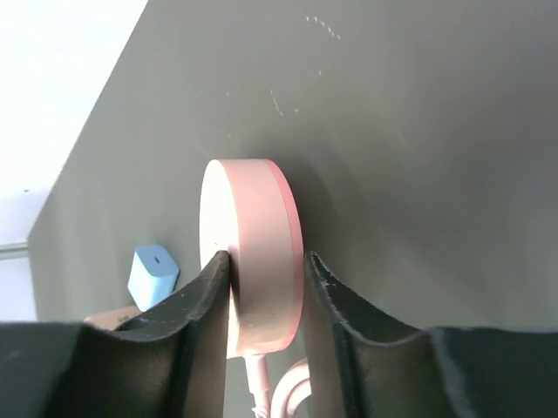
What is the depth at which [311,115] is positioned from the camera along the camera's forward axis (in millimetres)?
191

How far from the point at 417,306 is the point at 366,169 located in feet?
0.222

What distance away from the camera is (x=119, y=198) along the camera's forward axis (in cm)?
39.0

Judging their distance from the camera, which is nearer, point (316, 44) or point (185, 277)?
point (316, 44)

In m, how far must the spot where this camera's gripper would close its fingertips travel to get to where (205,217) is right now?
0.060

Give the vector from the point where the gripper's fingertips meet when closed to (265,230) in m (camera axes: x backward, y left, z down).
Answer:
(0.008, 0.002, -0.013)

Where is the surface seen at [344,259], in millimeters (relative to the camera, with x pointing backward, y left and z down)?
(-179, -34, 25)

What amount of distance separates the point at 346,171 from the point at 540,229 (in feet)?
0.280

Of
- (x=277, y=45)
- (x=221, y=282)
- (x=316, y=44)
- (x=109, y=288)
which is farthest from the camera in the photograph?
(x=109, y=288)

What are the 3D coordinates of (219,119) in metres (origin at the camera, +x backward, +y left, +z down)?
(-0.251, 0.044, -0.068)

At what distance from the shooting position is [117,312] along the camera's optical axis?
0.347 meters

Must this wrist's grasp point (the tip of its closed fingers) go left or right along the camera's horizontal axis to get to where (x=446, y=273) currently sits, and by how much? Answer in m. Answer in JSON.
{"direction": "right", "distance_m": 0.075}

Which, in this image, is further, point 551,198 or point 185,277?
point 185,277

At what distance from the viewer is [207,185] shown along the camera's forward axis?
18.6 centimetres

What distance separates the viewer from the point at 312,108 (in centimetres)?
19.0

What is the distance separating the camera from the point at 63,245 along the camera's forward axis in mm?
577

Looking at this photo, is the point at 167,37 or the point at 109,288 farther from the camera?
the point at 109,288

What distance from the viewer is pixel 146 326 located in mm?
71

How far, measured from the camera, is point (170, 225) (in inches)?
12.11

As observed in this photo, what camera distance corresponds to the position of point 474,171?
0.441 ft

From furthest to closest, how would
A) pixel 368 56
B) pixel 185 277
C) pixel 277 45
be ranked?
pixel 185 277 → pixel 277 45 → pixel 368 56

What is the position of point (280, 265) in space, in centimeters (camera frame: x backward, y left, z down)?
(-14.0, -0.1, 2.2)

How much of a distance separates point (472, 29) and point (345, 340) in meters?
0.134

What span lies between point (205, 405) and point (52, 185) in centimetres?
65.2

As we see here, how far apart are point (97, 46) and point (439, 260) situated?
38.3cm

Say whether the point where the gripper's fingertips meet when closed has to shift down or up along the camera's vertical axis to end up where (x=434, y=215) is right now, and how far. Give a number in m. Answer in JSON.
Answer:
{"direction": "up", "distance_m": 0.019}

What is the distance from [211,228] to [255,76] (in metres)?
0.108
